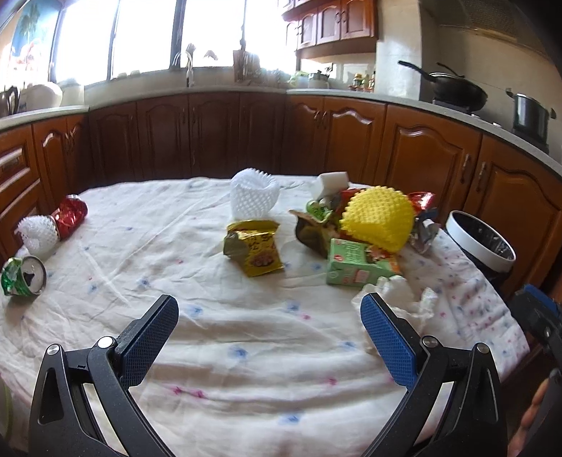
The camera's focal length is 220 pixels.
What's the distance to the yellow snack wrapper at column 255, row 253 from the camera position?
23.7 centimetres.
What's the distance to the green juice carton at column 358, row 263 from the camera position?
22.7 centimetres.
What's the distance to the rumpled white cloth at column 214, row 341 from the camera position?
16.5 centimetres.
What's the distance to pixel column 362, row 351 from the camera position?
16.6 centimetres.
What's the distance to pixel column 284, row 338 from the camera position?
17.7 centimetres.
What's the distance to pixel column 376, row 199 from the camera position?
26.0 centimetres.
